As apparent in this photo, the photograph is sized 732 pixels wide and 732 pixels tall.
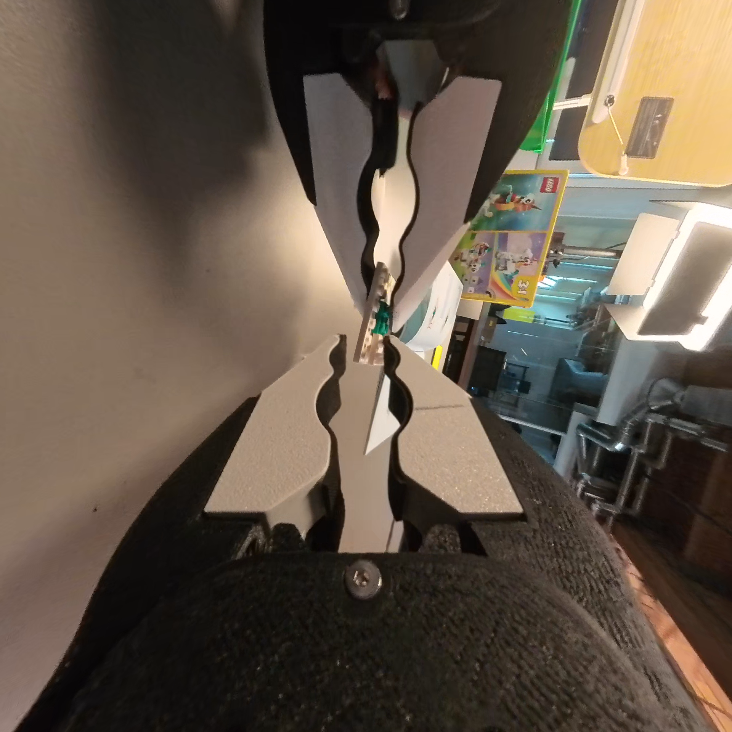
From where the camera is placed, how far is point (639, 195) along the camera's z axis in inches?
162.46

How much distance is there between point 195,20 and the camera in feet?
0.325

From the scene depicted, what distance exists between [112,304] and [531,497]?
0.129m

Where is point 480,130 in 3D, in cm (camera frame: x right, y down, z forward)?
(3.7, -7.6, 10.0)

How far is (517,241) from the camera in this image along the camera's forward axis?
1.516 ft

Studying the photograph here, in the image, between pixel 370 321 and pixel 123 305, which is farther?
pixel 370 321

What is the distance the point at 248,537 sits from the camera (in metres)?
0.060

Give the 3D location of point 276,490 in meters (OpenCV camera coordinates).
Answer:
(-0.020, 0.028, 0.068)

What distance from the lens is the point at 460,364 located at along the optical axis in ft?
7.893

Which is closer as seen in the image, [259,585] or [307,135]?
[259,585]

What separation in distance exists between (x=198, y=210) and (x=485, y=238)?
1.515 ft

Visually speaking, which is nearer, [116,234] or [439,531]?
[439,531]

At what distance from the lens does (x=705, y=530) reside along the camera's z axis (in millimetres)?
3102

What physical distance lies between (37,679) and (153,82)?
0.197 meters

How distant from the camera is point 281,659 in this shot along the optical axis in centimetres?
4.2

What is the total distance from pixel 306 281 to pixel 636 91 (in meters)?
0.555

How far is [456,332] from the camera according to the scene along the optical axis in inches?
125.13

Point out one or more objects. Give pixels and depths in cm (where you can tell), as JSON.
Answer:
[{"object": "yellow lego box", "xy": [510, 245], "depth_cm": 46.6}, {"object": "open instruction booklet", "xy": [436, 312]}, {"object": "small white lego plate", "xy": [369, 347], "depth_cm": 15.0}]
